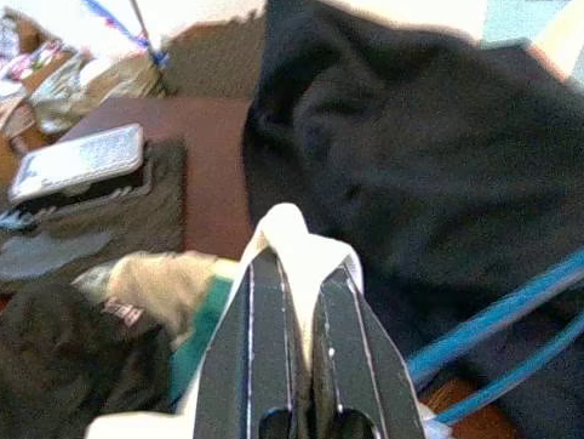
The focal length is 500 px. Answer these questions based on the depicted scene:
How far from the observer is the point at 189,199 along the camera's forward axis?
0.578 metres

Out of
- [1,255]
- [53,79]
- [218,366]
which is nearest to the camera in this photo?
[218,366]

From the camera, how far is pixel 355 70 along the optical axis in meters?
0.370

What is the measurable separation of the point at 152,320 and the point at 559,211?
0.288 metres

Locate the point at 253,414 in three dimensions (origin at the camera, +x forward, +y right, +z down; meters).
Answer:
(0.067, -0.005, 0.026)

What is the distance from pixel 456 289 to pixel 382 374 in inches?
10.36

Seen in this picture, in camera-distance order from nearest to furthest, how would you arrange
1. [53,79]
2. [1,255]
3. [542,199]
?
[542,199], [1,255], [53,79]

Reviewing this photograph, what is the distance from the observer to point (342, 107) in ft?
1.236

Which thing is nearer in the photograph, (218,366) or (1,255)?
(218,366)

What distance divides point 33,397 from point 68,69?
63.11 inches

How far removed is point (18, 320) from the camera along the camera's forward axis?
1.112 feet

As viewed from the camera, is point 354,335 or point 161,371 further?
point 161,371

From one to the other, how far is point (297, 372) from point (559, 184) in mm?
293

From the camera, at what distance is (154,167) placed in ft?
2.011

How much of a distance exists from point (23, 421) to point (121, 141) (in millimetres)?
342

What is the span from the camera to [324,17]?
0.362 m

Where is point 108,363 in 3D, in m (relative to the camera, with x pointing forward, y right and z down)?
(0.357, -0.134, 0.105)

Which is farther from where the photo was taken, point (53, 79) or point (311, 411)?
point (53, 79)

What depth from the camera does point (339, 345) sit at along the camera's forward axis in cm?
7.6

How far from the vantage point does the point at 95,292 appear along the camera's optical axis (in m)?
0.358

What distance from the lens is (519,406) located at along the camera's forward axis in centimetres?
32.1

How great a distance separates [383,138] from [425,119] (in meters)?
0.033

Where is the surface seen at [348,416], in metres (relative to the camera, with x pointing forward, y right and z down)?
(0.069, 0.008, 0.027)
